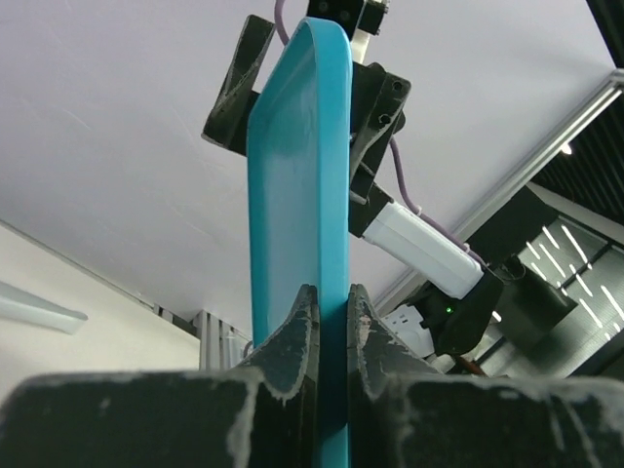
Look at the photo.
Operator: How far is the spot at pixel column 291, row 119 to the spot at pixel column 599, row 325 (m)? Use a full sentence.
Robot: The Euclidean distance from the spot at pixel column 291, row 119 to the spot at pixel column 599, row 325 measures 3.978 m.
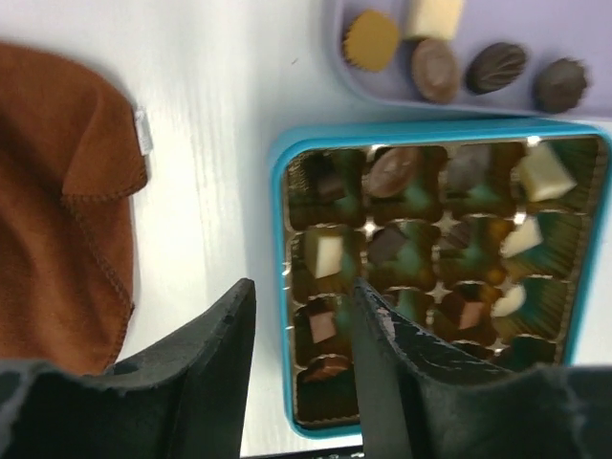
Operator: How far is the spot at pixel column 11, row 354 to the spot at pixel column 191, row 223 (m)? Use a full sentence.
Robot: The Euclidean distance from the spot at pixel column 11, row 354 to the spot at pixel column 191, row 223 measures 0.121 m.
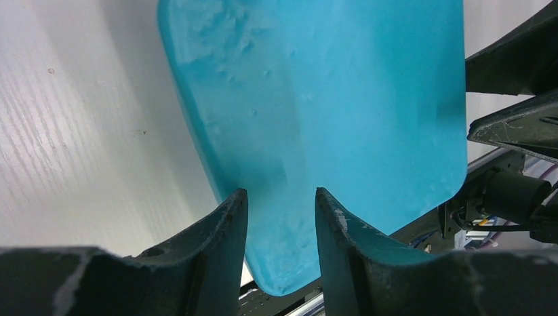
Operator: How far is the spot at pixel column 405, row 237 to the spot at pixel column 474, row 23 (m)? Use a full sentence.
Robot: The Euclidean distance from the spot at pixel column 405, row 237 to the spot at pixel column 474, row 23 measures 0.251 m.
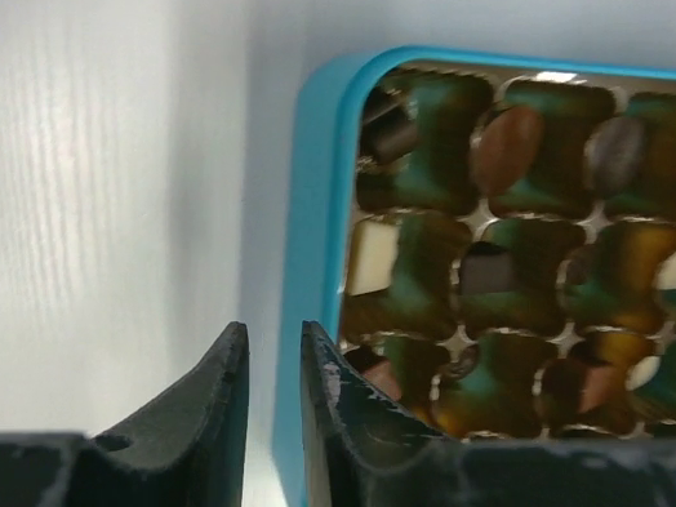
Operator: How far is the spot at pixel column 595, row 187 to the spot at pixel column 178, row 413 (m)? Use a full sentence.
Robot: The Euclidean distance from the spot at pixel column 595, row 187 to the spot at pixel column 178, row 413 measures 0.175 m.
